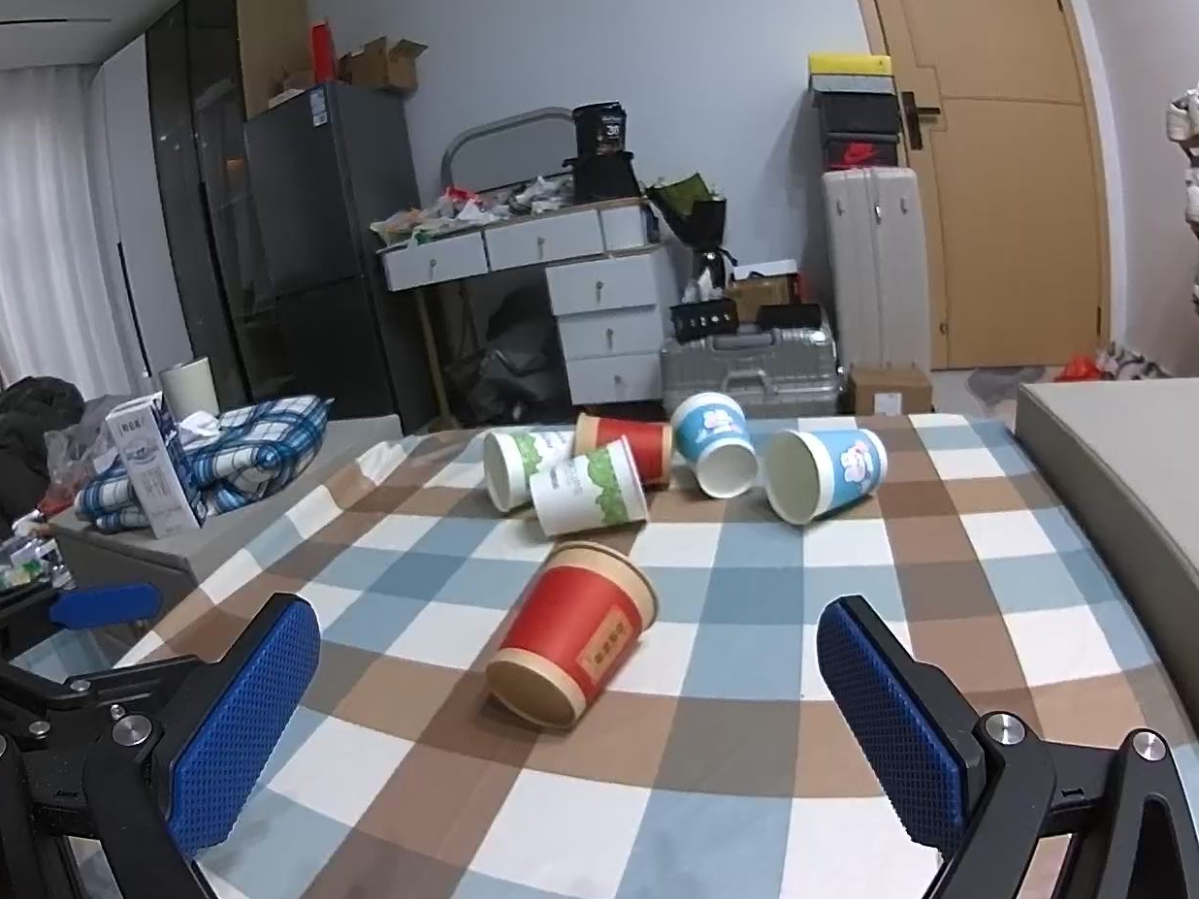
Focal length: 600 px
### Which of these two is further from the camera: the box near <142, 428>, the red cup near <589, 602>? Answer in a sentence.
That's the box.

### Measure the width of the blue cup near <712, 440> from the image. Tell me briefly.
About 5.8 cm across.

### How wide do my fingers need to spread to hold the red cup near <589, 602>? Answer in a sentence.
That'd be about 5.9 cm.

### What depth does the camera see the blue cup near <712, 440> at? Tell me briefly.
Approximately 48.3 cm.

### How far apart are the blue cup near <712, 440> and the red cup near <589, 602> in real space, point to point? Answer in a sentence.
My estimate is 23.2 cm.

